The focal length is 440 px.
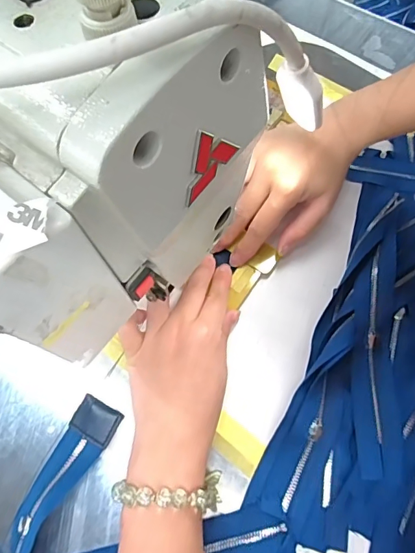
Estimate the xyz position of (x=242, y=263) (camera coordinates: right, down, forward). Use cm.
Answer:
(3.0, -1.6, 37.8)

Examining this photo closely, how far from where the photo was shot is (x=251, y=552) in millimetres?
328

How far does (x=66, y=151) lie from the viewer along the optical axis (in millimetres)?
145

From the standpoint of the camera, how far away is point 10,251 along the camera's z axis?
5.22 inches

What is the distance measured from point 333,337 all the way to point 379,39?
1.203 feet

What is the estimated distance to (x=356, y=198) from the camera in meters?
0.406

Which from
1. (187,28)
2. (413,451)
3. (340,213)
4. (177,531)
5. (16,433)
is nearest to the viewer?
(187,28)

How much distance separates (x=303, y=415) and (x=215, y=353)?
0.077 metres

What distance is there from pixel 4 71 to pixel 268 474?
12.26 inches

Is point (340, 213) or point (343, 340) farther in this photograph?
point (340, 213)

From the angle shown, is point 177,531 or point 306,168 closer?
point 177,531

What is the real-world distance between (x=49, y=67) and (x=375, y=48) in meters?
0.476

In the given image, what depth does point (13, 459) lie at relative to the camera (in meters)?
0.355

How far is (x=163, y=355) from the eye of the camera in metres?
0.319

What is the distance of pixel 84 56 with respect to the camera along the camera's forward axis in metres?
0.117

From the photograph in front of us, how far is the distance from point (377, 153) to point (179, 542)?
0.354 meters

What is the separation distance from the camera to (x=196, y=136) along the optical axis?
0.559 ft

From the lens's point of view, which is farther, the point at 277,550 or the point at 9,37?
the point at 277,550

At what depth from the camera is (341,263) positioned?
0.386 m

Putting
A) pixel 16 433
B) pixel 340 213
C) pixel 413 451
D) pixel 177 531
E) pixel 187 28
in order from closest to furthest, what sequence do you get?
pixel 187 28
pixel 177 531
pixel 413 451
pixel 16 433
pixel 340 213

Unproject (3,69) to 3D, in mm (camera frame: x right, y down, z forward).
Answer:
(-58, -59, 115)

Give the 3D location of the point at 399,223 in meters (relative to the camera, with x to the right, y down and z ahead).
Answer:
(0.171, -0.052, 0.384)

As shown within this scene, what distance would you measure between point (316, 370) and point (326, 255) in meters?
0.106
